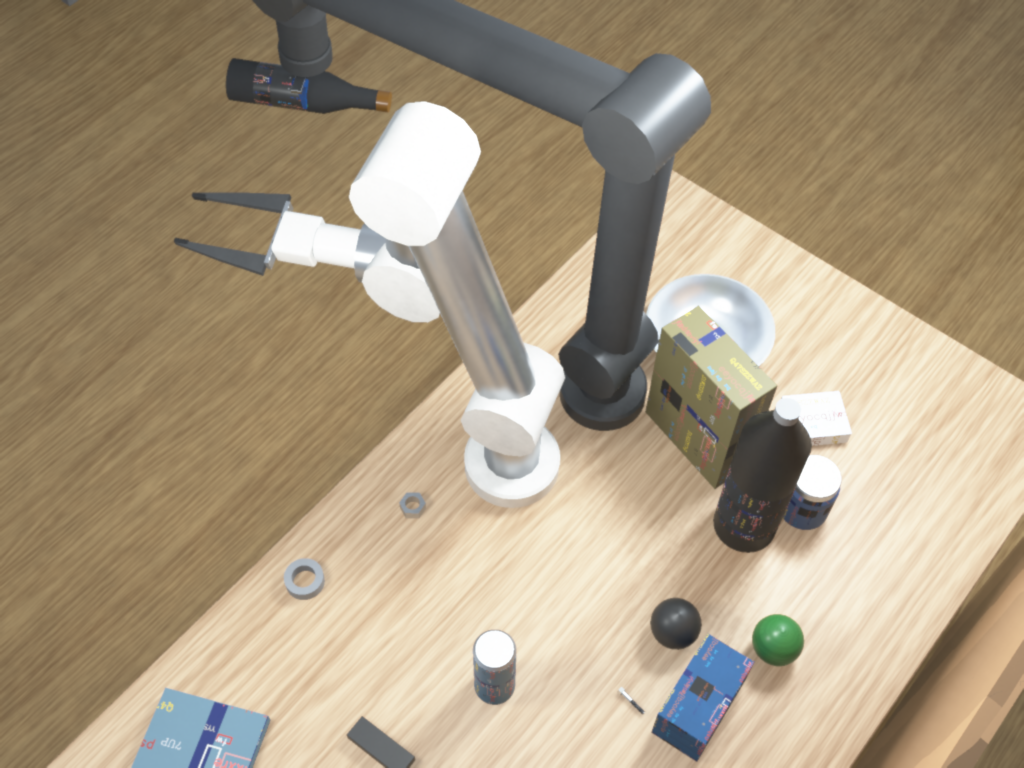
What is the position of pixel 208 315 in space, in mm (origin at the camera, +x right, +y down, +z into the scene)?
(-669, -151, 2763)

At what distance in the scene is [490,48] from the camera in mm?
1419

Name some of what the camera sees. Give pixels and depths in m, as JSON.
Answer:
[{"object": "ball", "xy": [675, 623], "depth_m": 1.601}]

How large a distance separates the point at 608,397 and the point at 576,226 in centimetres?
123.2

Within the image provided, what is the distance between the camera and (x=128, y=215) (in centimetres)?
291.2

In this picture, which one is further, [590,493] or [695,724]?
[590,493]

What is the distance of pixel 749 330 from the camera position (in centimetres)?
190.8

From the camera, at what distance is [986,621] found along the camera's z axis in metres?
1.615

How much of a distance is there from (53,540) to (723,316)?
1404mm

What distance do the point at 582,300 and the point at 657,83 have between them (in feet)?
2.142

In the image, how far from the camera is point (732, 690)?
60.72 inches

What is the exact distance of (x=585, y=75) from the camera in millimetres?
1364

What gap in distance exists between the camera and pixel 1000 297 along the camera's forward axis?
281.2cm

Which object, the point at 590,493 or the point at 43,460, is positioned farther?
the point at 43,460

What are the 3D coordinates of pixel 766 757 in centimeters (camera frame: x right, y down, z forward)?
(32.0, 46.9, 157.5)

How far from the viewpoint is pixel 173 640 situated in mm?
2362

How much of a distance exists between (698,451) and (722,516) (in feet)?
0.357

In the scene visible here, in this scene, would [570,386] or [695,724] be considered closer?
[695,724]
